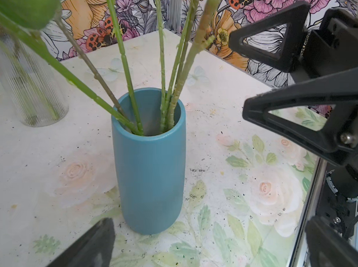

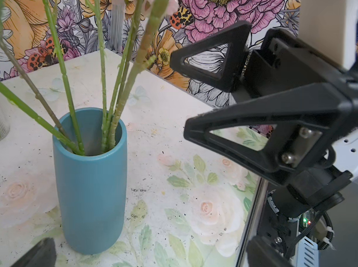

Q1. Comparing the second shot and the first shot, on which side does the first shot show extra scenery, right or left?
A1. left

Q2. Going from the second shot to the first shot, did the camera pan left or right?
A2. left

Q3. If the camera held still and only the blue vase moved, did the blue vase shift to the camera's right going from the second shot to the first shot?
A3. yes

